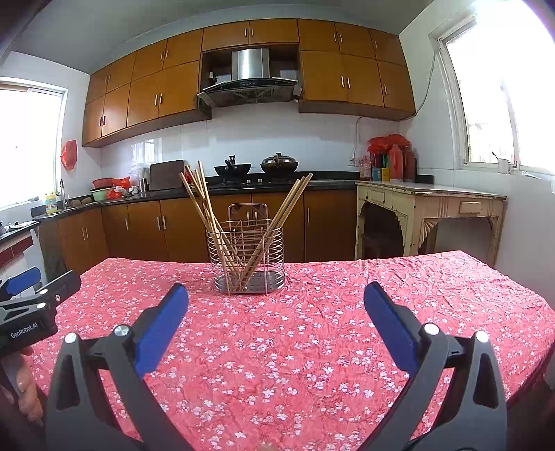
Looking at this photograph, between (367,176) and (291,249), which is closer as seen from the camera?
(291,249)

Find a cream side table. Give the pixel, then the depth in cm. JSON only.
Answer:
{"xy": [433, 205], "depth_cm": 72.1}

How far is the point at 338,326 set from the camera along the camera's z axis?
11.79 inches

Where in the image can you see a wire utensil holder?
[246,258]

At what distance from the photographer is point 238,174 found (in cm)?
170.0

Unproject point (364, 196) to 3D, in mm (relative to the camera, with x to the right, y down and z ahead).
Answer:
(577, -193, 1314)

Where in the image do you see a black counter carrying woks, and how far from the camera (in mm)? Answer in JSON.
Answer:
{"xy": [326, 184], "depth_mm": 1559}

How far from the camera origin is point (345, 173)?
2031 mm

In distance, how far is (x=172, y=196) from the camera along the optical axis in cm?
152.1

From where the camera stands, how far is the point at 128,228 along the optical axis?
5.194 ft

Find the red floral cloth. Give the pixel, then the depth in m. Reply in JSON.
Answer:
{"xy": [312, 332], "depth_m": 0.292}

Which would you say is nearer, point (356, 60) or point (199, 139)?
point (356, 60)

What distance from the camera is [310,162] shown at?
2018mm

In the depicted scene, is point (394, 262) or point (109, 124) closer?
point (394, 262)

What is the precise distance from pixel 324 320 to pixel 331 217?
130.6 cm

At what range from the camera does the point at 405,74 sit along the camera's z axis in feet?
4.68

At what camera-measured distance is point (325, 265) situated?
52.9cm

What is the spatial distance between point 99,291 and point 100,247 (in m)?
1.72

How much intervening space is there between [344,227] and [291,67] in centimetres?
172.3

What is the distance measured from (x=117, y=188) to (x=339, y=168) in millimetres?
2401

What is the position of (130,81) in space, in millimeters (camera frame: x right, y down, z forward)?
(-1519, -1510, 1425)
